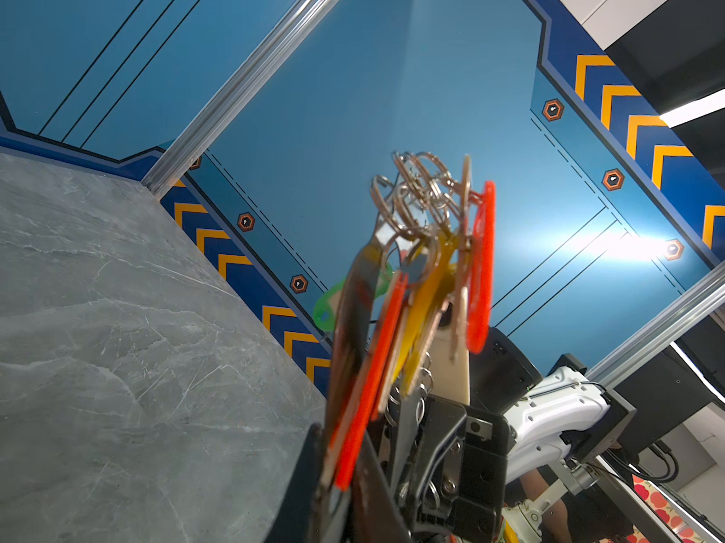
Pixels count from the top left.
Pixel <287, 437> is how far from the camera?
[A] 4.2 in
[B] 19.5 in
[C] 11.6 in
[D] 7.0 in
B
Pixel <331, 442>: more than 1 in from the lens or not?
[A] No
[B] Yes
B
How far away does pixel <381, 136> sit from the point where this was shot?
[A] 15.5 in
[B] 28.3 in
B
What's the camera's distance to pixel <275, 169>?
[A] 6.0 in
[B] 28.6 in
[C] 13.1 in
B
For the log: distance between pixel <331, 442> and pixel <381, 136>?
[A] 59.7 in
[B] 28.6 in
B
